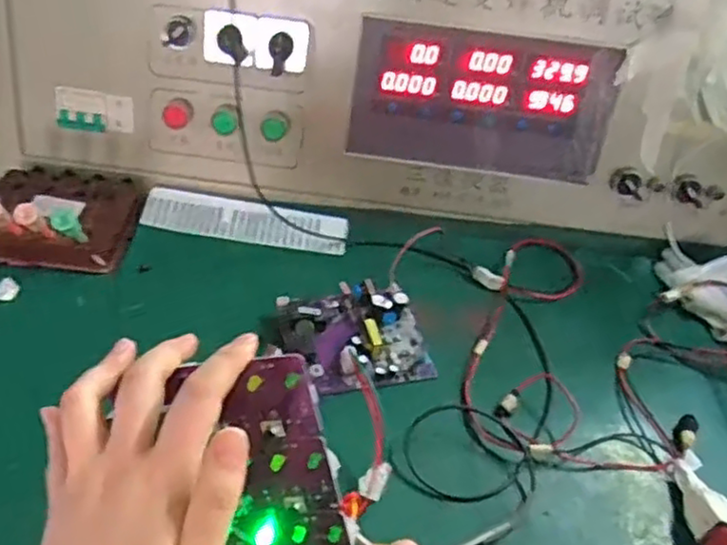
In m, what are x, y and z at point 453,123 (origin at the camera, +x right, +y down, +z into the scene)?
(0.085, -0.144, 0.676)

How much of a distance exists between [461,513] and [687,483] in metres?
0.172

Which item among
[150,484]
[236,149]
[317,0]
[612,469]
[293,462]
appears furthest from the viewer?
[236,149]

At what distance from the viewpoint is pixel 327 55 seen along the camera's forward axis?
65.4cm

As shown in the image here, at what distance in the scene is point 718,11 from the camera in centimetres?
61.0

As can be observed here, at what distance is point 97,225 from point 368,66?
30.1 centimetres

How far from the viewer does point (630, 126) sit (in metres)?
0.664

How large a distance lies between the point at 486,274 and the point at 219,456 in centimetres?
43.9

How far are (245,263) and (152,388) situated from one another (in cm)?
34.8

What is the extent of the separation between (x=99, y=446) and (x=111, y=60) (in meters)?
0.474

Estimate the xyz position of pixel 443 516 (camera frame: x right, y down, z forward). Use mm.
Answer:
(58, 179, 509)

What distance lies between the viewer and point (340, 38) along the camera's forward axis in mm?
646

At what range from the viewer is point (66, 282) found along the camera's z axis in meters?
0.615

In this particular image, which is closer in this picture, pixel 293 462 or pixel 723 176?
pixel 293 462

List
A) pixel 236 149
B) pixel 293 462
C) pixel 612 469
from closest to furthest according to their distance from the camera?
pixel 293 462 < pixel 612 469 < pixel 236 149

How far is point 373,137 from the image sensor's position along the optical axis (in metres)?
0.688

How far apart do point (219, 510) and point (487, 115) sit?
1.623ft

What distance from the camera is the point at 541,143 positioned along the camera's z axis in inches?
26.93

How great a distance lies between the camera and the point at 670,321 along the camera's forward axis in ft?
2.198

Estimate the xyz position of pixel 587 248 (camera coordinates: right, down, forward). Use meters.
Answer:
(0.220, -0.024, 0.705)

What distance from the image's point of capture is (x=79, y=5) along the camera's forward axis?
0.641 meters

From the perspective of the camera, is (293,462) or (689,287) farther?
(689,287)
